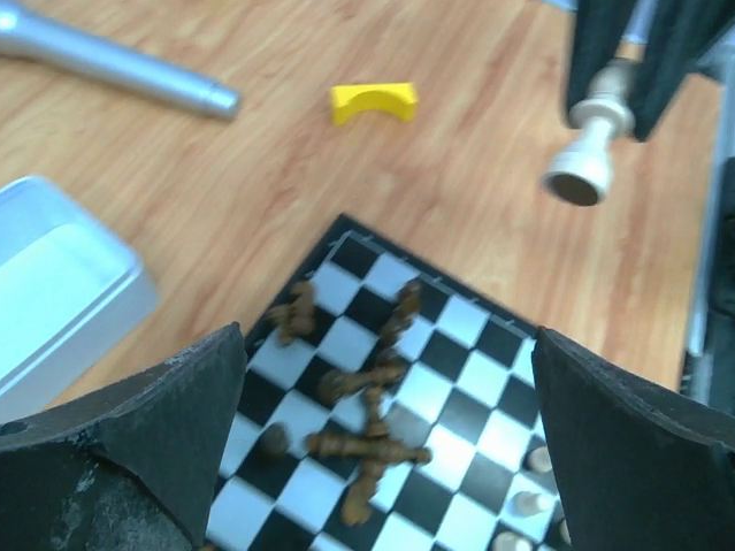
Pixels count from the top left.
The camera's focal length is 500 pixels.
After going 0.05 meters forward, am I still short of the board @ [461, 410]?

yes

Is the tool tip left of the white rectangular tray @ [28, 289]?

no

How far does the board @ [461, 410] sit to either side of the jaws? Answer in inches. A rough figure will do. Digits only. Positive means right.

+2

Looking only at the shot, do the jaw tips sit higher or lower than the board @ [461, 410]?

higher

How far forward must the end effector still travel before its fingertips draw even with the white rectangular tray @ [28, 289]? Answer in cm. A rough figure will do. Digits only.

13

